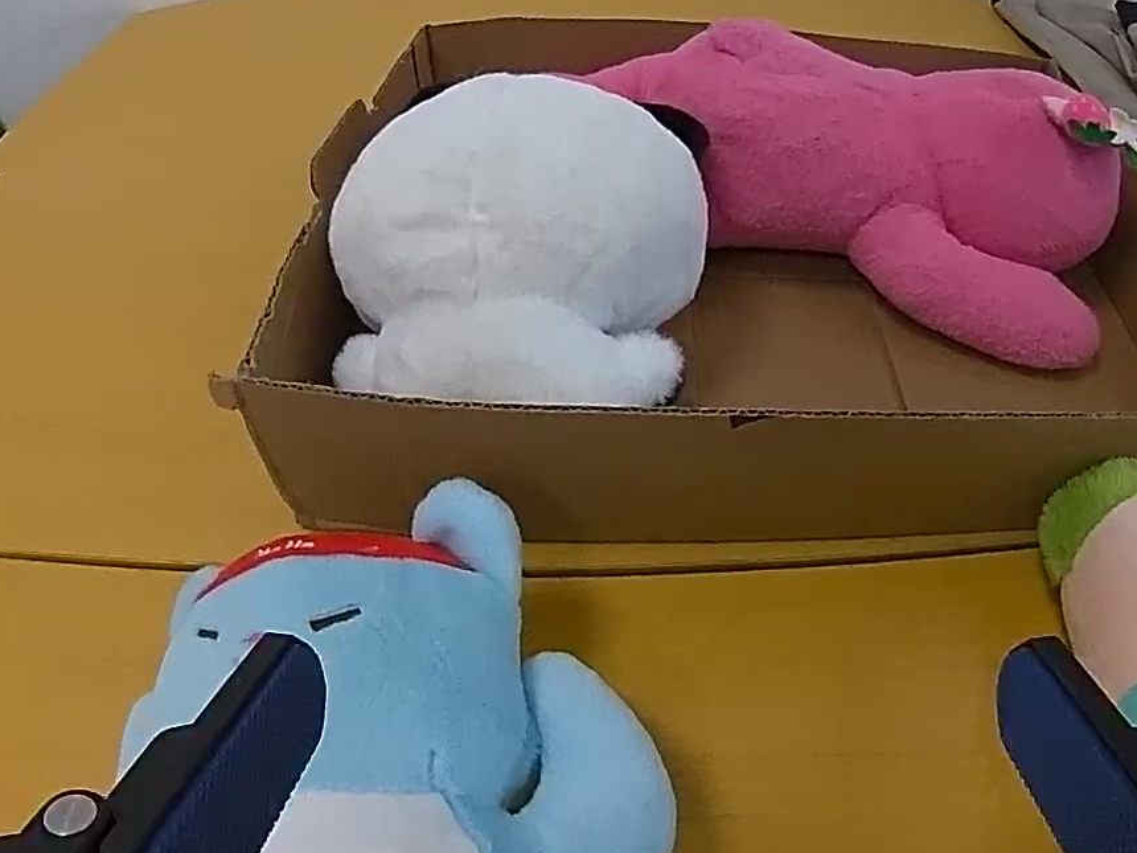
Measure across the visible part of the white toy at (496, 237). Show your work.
Actual size ~ 15.7 cm
Endpoints: (328, 231), (707, 246)
Apparent size = sqrt((707 - 328)**2 + (246 - 231)**2) = 379 px
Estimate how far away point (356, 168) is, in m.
0.31
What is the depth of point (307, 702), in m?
0.10
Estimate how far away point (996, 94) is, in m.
0.39
